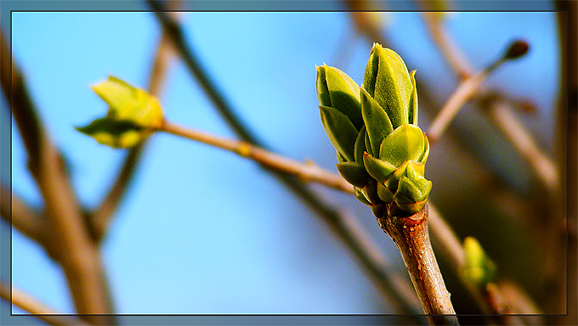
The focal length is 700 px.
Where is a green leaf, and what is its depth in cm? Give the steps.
Location: (388, 83)
Opposite edges: (376, 43), (402, 124)
Span in the image = √((402 − 376)² + (124 − 43)²) = 85 px
Physical span ≈ 1.2 cm
Distance = focal length × physical span / span in the image = 700 × 1.2 / 85 = 9.9 cm
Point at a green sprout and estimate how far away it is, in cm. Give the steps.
Location: (376, 132)
Opposite edges: (373, 45), (402, 210)
Span in the image = √((402 − 373)² + (210 − 45)²) = 168 px
Physical span ≈ 2.4 cm
Distance = focal length × physical span / span in the image = 700 × 2.4 / 168 = 10.0 cm
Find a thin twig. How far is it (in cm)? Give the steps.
Location: (263, 158)
Opposite edges: (163, 124), (352, 187)
Span in the image = √((352 − 163)² + (187 − 124)²) = 199 px
Physical span ≈ 4.1 cm
Distance = focal length × physical span / span in the image = 700 × 4.1 / 199 = 14.4 cm
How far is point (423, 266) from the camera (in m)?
0.097
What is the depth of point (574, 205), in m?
0.185
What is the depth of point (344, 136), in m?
0.102
